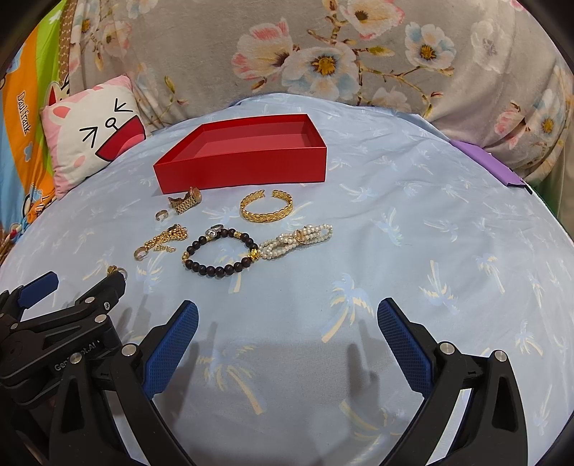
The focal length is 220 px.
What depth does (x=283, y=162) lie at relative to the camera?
0.271 meters

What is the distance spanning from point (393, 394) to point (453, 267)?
0.451ft

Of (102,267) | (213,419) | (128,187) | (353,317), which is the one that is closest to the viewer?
(213,419)

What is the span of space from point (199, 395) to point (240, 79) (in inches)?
28.01

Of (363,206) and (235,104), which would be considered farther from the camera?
(235,104)

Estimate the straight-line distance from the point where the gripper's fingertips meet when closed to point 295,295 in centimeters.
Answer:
3.6

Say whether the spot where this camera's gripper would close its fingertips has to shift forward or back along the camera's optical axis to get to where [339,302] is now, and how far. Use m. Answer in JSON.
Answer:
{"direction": "forward", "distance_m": 0.028}

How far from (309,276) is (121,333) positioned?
168 millimetres

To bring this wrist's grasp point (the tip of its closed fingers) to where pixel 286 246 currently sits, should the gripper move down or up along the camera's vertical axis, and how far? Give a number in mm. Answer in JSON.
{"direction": "up", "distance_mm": 32}

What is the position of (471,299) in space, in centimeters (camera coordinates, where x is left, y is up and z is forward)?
(-16.3, -5.2, 14.3)

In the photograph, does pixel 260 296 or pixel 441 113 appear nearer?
pixel 260 296

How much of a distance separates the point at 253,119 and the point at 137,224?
338 millimetres

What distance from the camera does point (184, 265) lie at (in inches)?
7.46

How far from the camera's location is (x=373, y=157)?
361 mm

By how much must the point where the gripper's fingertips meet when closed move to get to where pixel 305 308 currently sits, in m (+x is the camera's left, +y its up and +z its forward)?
(-0.012, -0.012, 0.027)

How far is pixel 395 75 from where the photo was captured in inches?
17.50

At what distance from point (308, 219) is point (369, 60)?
1.813 feet

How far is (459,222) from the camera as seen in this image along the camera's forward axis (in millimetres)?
225

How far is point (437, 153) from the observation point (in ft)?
1.344

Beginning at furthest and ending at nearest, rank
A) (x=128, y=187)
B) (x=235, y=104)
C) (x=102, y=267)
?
(x=235, y=104), (x=128, y=187), (x=102, y=267)

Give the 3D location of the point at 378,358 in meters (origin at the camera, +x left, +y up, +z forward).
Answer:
(-0.059, -0.078, 0.123)

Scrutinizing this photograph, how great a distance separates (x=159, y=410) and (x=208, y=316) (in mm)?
83

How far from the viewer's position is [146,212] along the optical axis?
0.261m

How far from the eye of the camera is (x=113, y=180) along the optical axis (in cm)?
37.1

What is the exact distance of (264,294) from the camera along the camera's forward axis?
166 millimetres

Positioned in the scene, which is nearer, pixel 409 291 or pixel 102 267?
pixel 409 291

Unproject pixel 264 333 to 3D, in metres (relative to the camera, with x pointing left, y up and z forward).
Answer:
(0.017, -0.063, 0.142)
